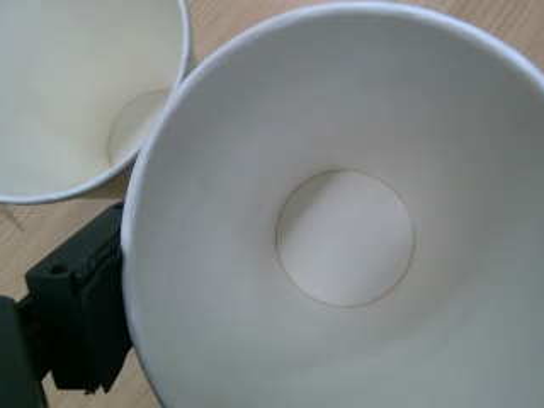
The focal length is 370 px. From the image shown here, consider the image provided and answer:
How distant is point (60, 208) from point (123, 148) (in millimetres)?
41

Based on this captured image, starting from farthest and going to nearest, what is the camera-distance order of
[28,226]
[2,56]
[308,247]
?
[28,226] > [308,247] > [2,56]

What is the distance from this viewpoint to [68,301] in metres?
0.062

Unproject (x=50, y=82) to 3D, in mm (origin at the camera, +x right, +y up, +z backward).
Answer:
(-80, 44, -137)

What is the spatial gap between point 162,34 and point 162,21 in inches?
0.44

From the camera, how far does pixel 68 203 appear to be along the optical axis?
0.183m

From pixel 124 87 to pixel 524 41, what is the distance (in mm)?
196

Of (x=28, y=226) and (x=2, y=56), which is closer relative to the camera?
(x=2, y=56)

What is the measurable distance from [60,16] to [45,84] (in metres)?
0.025

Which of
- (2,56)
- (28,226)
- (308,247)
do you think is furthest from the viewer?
(28,226)

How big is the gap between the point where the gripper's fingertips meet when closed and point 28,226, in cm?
15.1

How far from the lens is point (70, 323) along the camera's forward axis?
0.064 metres

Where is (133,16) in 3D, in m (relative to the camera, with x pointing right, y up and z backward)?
(-0.048, 0.065, -0.130)

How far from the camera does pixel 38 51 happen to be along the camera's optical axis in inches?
5.00

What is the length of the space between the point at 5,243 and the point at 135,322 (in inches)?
5.91

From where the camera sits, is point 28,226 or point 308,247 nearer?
point 308,247

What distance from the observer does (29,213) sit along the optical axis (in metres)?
0.183

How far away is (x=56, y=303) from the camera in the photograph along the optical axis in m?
0.063

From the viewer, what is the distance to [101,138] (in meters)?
0.177

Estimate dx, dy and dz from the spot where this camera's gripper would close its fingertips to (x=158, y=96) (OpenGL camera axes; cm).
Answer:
(-7.1, 5.5, -7.4)

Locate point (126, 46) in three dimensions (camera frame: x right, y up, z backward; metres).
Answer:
(-0.057, 0.062, -0.148)

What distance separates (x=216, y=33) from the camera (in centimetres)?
18.7

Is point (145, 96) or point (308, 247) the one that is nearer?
point (308, 247)

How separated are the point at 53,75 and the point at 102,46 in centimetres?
2.1

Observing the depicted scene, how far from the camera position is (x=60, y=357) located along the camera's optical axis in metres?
0.066
